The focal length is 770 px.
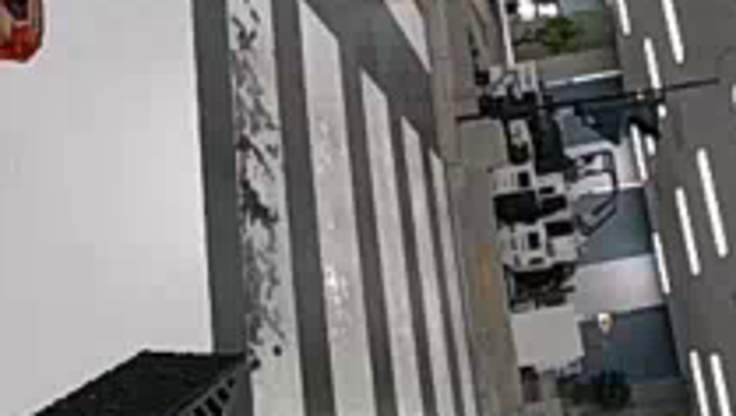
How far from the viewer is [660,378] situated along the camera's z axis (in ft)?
39.901

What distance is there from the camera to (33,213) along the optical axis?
0.487 m

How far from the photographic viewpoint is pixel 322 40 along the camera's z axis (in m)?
3.740

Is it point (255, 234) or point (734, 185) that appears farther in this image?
point (734, 185)

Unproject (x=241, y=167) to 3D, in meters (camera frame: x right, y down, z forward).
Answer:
(-0.399, -0.138, 2.631)

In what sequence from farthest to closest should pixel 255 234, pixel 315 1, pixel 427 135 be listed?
pixel 427 135
pixel 315 1
pixel 255 234

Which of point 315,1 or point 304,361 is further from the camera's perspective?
point 315,1

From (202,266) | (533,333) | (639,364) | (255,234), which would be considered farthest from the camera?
(639,364)

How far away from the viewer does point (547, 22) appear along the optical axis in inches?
456.67

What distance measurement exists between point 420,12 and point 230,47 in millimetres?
4433

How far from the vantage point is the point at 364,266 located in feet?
12.578

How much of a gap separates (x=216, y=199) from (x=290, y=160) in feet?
2.331

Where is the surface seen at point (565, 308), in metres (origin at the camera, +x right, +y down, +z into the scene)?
(2.267, 1.156, 8.620)

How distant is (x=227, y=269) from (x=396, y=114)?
9.459 ft

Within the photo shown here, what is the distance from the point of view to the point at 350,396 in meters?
3.337

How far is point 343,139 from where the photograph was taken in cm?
381.9

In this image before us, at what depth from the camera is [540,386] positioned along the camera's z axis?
9.238m

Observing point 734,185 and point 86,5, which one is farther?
point 734,185

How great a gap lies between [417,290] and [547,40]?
796.0 cm

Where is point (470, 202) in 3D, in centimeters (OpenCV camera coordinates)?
(100.7, -5.4, 740.6)

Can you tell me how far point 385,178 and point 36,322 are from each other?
4093 millimetres

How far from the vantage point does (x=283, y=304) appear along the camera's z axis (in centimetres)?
279.9

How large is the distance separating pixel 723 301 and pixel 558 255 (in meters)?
2.137
